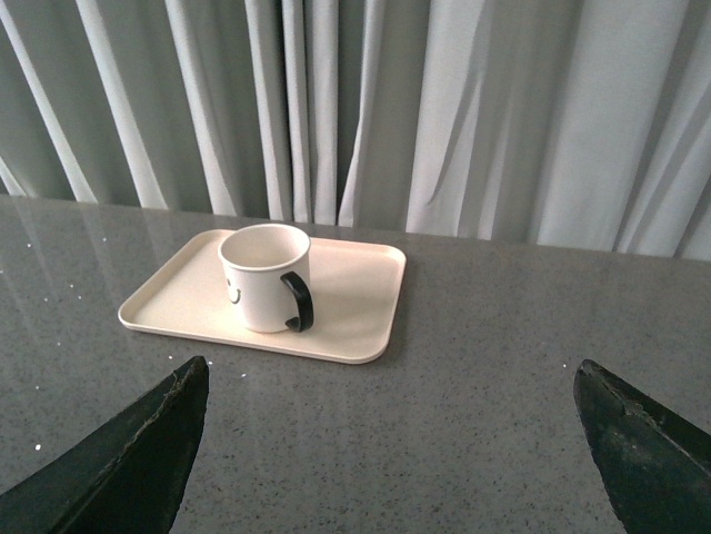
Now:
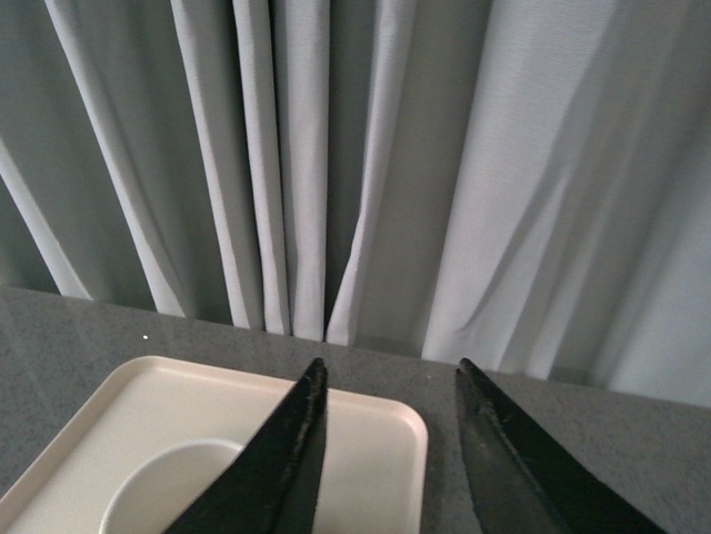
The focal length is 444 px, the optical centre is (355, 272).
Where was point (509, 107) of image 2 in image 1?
[444, 38]
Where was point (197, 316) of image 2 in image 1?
[244, 214]
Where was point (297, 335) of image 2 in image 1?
[317, 222]
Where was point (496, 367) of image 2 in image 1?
[455, 231]
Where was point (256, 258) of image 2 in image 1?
[288, 162]
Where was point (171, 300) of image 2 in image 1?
[226, 201]
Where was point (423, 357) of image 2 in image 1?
[406, 230]
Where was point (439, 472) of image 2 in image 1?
[413, 280]
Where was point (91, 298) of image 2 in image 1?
[166, 207]
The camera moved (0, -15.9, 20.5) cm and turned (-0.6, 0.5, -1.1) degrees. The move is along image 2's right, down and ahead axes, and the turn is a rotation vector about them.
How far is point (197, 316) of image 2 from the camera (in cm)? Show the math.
Match in image 1: (244, 214)
Lens distortion: small
With the camera's turn undone = (244, 214) rotated by (0.6, -0.5, 1.1) degrees = (241, 207)
Parallax in y = 207 − 316 = -109 px
Pixels from centre = 207 − 272 = -65 px
Depth = (focal length × move down − pixels from centre × move ahead) / parallax = (444 × (-15.9) − (-65) × 20.5) / (-109) = (-7059.6 − (-1332.5)) / (-109) = -5727.1 / (-109) = 52.5 cm
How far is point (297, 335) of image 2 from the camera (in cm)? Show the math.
Match in image 1: (317, 222)
Lens distortion: small
With the camera's turn undone = (317, 222) rotated by (0.6, -0.5, 1.1) degrees = (314, 216)
Parallax in y = 216 − 335 = -119 px
Pixels from centre = 216 − 272 = -56 px
Depth = (focal length × move down − pixels from centre × move ahead) / parallax = (444 × (-15.9) − (-56) × 20.5) / (-119) = (-7059.6 − (-1148)) / (-119) = -5911.6 / (-119) = 49.7 cm
